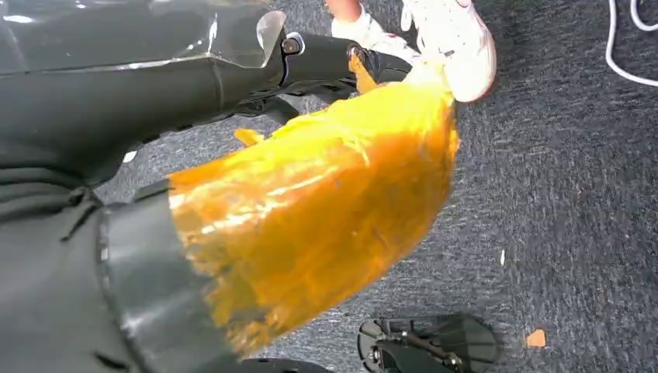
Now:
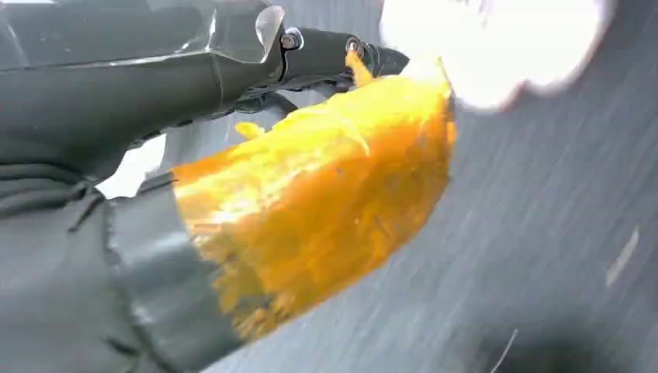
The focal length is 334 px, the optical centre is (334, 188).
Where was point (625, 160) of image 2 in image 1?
[524, 200]
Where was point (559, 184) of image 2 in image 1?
[473, 215]
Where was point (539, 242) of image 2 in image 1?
[453, 265]
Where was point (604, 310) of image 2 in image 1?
[498, 328]
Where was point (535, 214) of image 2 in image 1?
[451, 240]
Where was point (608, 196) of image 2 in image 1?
[509, 229]
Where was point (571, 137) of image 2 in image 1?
[485, 176]
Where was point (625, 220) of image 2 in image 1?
[520, 250]
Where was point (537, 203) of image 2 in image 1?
[454, 230]
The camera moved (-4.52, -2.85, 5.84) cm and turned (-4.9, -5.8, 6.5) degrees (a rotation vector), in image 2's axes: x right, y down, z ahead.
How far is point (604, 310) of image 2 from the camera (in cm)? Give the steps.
Same point in image 1: (498, 328)
Lens distortion: small
With the camera's turn undone = (498, 328) rotated by (4.9, 5.8, -6.5) degrees = (550, 281)
Parallax in x = 550 - 604 = -54 px
Pixels from centre = 550 - 334 = 216 px
Depth = (focal length * move right - pixels from centre * move ahead) / parallax = (334 * (-4.52) - 216 * 5.84) / (-54) = (-1509.68 - 1261.44) / (-54) = -2771.12 / (-54) = 51.3 cm
